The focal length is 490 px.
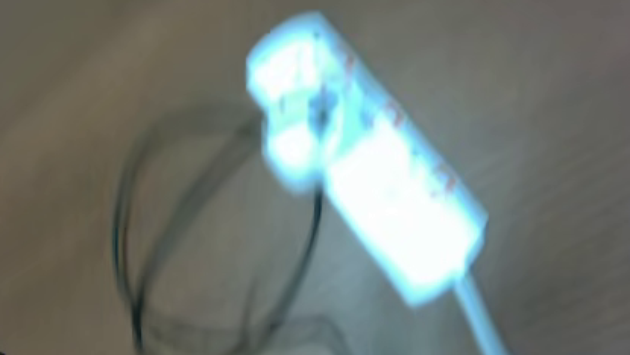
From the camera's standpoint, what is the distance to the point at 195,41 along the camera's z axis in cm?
41.7

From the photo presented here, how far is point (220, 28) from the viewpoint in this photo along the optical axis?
0.41m

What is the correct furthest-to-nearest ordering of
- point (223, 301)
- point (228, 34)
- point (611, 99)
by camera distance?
point (228, 34) > point (223, 301) > point (611, 99)

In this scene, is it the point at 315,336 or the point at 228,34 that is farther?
the point at 228,34

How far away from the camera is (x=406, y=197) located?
0.33 metres

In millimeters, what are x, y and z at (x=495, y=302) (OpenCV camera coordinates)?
(118, 83, 331)

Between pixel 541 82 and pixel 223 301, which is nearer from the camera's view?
pixel 541 82

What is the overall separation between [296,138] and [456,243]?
121 millimetres

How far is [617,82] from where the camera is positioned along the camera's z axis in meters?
0.33

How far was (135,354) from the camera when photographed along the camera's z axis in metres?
0.39

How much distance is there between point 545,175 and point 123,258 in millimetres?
330

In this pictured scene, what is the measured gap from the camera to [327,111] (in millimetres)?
314

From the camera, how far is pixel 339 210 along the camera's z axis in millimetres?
366

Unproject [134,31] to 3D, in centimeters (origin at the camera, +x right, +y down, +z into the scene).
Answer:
(-16.2, -13.1, 43.4)

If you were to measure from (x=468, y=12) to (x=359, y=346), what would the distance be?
0.810 ft

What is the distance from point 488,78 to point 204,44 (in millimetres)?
224

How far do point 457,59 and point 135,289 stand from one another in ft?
1.01

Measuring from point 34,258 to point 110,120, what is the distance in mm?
149

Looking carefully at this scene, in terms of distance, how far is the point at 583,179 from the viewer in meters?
0.33

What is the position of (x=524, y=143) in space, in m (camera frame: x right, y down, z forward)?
(0.137, -0.022, 0.341)

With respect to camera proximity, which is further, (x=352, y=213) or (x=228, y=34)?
(x=228, y=34)

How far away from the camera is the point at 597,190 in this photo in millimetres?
327

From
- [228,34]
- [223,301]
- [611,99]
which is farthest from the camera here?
[228,34]
